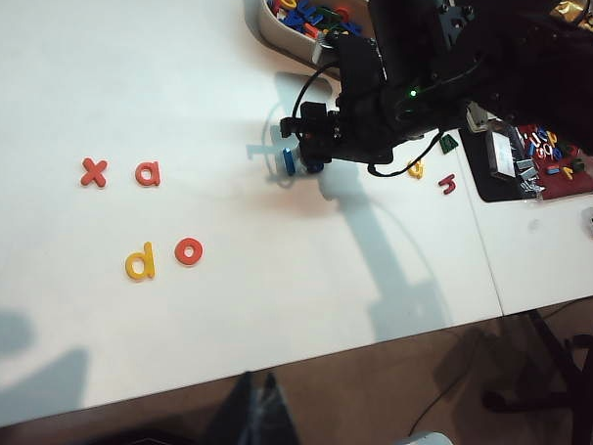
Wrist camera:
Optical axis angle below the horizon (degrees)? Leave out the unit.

57

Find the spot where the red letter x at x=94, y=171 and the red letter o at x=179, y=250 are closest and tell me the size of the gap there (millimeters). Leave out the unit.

83

